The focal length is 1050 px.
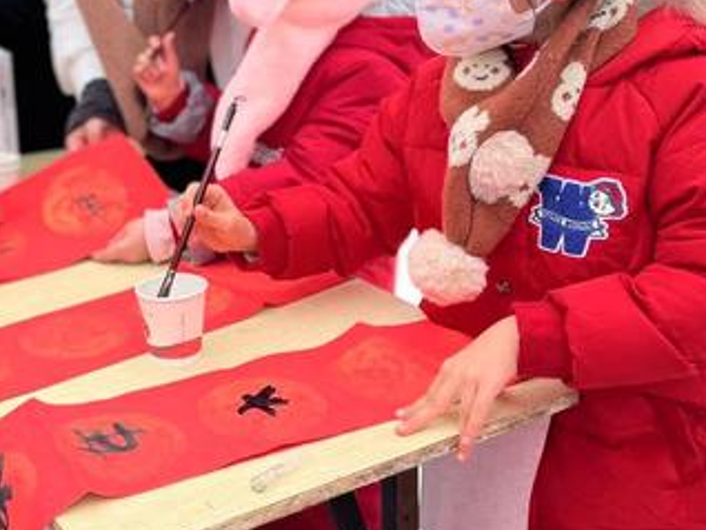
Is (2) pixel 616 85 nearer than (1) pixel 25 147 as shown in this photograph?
Yes

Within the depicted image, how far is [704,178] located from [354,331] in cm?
42

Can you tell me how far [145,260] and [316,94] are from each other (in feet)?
1.11

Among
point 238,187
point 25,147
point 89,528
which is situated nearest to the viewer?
point 89,528

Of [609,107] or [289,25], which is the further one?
[289,25]

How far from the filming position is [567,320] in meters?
1.01

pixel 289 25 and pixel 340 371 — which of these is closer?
pixel 340 371

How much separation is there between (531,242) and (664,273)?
7.1 inches

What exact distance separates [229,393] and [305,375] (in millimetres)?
86

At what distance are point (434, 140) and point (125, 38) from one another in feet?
2.37

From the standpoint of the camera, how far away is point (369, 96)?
57.4 inches

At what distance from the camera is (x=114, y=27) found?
67.9 inches

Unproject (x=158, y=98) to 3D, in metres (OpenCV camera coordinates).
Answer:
(-0.31, -0.27, 1.67)

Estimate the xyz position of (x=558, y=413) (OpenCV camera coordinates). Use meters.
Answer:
(0.22, 0.16, 1.17)

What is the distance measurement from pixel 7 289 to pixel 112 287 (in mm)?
145

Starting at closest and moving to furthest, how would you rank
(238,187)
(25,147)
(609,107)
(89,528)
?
(89,528), (609,107), (238,187), (25,147)

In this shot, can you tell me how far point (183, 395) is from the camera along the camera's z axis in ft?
3.56

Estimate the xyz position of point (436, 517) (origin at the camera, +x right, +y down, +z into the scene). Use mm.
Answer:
(99, 309, 1338)

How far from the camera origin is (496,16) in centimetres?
107

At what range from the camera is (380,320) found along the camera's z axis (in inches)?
49.7

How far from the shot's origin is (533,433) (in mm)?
1163

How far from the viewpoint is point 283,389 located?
1100 mm

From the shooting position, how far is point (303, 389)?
1.10 metres
